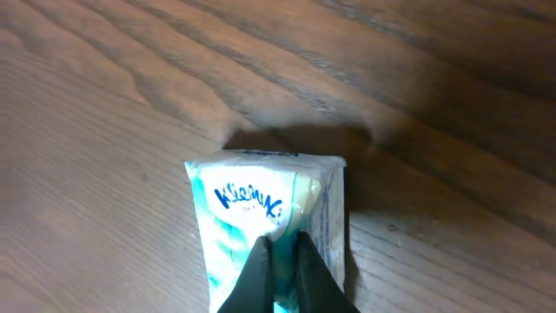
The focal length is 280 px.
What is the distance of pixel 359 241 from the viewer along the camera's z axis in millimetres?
106

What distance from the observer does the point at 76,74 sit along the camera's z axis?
0.468ft

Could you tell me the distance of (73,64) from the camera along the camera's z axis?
14.2 cm

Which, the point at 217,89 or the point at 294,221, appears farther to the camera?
the point at 217,89

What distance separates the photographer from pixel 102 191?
156 millimetres

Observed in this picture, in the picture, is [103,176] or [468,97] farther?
[103,176]

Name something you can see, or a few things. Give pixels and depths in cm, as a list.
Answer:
- Kleenex tissue pack (256, 204): 8.7 cm

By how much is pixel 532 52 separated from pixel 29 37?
21.6 cm

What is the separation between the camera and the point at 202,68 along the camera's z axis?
0.375 ft

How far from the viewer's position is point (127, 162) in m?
0.14

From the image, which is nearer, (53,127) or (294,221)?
(294,221)

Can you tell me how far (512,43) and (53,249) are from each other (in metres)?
0.26

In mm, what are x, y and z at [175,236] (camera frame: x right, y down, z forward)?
(-51, 41, 143)

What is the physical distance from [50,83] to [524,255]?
22.1 cm

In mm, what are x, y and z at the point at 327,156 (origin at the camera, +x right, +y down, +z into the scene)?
(19, 0, 103)

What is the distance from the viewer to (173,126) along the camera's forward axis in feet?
0.42

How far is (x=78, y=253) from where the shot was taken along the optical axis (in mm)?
180

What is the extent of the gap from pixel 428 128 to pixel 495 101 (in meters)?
0.02
